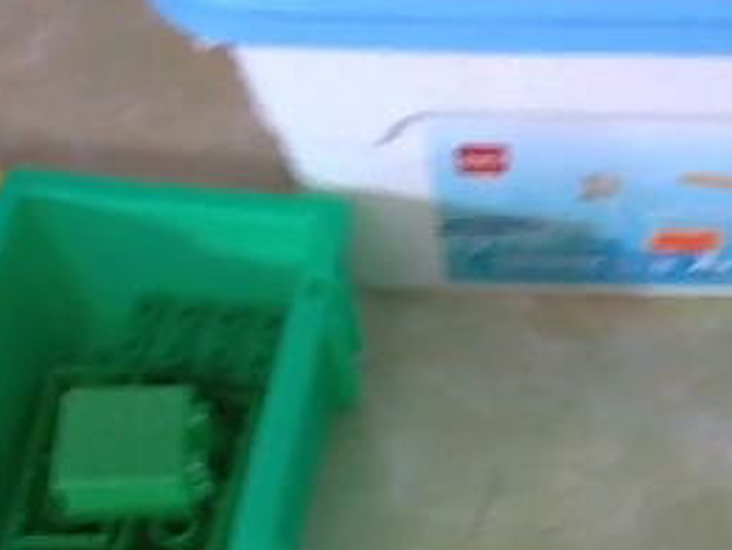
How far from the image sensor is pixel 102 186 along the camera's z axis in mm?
381

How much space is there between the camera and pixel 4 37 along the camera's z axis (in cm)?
54.5

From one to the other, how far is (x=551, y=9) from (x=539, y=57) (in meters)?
0.028

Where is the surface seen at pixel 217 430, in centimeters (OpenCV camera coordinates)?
(-4.9, 5.2, 38.0)

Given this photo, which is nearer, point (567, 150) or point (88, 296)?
point (567, 150)

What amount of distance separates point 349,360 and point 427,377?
5.1cm

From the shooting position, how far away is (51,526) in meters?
0.379

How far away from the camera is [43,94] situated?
0.520 m

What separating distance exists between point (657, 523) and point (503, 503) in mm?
54

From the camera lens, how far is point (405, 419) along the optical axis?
406 millimetres

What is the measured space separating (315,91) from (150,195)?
0.083 m

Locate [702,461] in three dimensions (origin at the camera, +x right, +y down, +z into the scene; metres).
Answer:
(0.120, 0.067, 0.381)

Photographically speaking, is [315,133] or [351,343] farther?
[351,343]

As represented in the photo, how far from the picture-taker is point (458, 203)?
0.368m

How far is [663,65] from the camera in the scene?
0.292 m

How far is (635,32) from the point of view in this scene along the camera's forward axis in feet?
0.877

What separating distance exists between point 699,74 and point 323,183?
13.2cm

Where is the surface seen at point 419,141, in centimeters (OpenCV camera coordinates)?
(1.7, -4.1, 33.9)

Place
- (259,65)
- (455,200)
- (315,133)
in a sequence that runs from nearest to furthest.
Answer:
1. (259,65)
2. (315,133)
3. (455,200)

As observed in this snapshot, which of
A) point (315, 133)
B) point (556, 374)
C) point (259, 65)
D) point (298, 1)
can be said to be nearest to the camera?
point (298, 1)

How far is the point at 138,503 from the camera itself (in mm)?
356

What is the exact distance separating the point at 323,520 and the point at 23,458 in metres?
0.107
